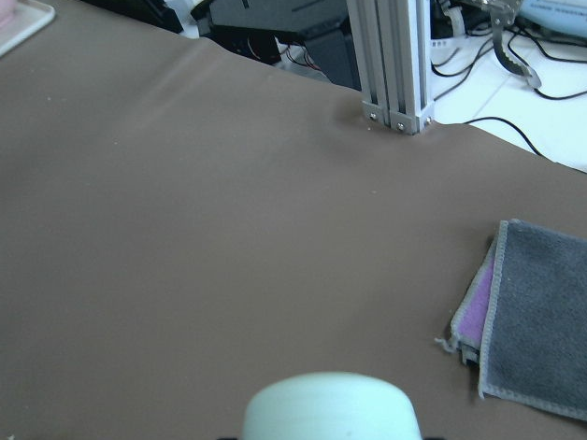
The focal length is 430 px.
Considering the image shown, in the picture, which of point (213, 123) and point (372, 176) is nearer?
point (372, 176)

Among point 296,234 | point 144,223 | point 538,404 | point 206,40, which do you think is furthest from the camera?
point 206,40

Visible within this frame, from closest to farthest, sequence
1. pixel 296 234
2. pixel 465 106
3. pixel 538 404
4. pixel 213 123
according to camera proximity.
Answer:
pixel 538 404 → pixel 296 234 → pixel 213 123 → pixel 465 106

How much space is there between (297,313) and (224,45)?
48.1 centimetres

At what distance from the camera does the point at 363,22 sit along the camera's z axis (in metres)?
0.369

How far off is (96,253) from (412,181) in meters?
0.331

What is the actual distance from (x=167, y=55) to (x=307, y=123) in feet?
1.051

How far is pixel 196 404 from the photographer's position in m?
0.332

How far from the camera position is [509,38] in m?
0.625

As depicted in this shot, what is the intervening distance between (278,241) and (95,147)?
32.8 cm

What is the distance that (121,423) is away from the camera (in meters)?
0.339

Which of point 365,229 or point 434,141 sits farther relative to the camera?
point 434,141

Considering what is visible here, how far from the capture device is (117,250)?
1.481ft

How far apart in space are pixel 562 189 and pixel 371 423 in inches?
12.38

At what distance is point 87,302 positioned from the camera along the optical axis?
42.1cm

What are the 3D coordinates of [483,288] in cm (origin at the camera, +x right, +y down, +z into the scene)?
(13.9, 5.0, 31.7)

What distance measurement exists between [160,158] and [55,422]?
0.298 metres

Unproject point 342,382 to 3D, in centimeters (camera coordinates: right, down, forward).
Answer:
(1.5, 5.1, 13.5)

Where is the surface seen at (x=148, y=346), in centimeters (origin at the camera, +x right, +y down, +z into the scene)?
(-12.5, 10.9, 37.3)

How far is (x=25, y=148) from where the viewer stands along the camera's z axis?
0.626 m

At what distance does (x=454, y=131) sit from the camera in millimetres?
418

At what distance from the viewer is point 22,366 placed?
0.397 meters

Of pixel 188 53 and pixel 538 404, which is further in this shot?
pixel 188 53
